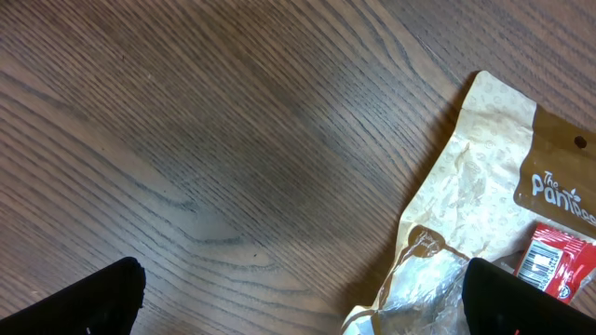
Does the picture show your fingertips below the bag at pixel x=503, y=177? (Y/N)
Y
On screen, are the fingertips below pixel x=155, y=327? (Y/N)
N
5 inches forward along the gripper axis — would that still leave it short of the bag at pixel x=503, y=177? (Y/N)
N
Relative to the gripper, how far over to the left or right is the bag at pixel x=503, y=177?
right 4.6 inches
